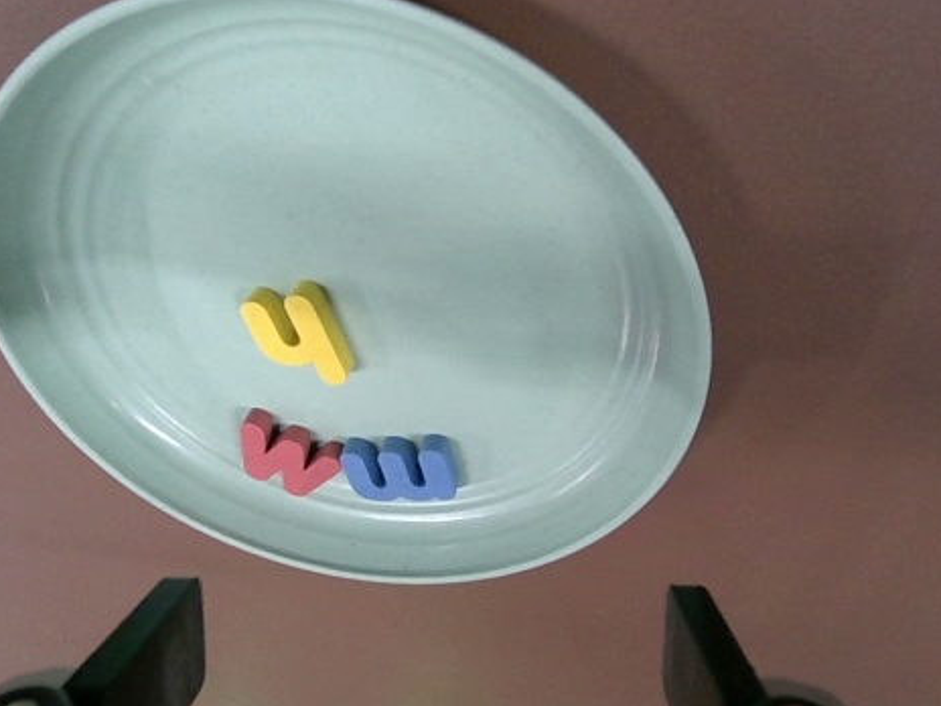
From the tips of the fingers, how far is it to the green plate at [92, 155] (centimetres)? Leave out the unit.
Answer: 14.7
